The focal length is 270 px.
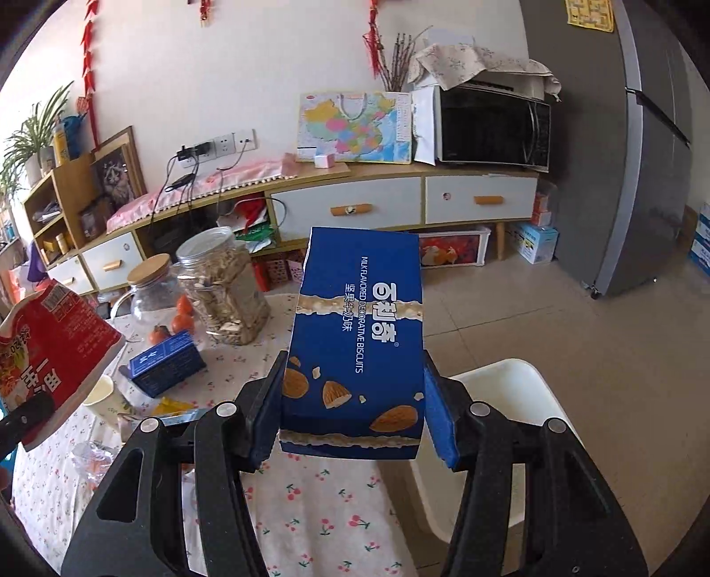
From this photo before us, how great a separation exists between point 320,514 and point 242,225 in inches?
34.11

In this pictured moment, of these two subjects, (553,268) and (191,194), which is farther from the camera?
(553,268)

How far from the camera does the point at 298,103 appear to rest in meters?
0.84

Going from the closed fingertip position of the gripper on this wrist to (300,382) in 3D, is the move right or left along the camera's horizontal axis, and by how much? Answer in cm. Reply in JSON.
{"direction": "left", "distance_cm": 2.2}

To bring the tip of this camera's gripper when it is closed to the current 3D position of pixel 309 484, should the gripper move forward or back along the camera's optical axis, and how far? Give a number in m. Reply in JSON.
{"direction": "forward", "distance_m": 0.080}

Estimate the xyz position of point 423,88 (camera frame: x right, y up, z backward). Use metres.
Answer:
(0.219, 0.643, -0.683)

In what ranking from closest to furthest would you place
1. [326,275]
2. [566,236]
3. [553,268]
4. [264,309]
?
1. [326,275]
2. [264,309]
3. [566,236]
4. [553,268]

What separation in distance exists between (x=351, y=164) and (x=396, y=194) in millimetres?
217

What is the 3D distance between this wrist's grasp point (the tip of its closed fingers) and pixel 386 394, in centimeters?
3.4

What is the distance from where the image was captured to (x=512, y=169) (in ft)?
2.64

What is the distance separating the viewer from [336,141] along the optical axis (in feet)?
2.91

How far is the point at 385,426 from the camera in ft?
0.31

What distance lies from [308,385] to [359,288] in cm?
4.6

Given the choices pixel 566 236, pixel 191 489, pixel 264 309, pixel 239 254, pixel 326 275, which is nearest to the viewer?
pixel 326 275

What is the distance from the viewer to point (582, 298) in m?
0.80

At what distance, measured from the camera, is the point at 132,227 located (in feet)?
2.41

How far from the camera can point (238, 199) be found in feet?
2.69

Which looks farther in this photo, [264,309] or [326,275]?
[264,309]

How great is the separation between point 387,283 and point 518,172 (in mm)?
986

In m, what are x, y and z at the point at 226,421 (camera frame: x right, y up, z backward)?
(-0.038, -0.039, -0.068)

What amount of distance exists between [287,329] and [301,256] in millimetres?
645

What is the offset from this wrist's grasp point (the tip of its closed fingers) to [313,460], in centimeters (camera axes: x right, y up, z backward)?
(-4.3, -13.3, -10.3)

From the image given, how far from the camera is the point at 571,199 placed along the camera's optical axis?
80.6 cm

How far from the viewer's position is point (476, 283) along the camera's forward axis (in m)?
0.95

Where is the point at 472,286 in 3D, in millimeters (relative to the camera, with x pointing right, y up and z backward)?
(425, 11, -931)

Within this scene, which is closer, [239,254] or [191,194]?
[239,254]

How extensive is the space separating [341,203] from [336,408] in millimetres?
791
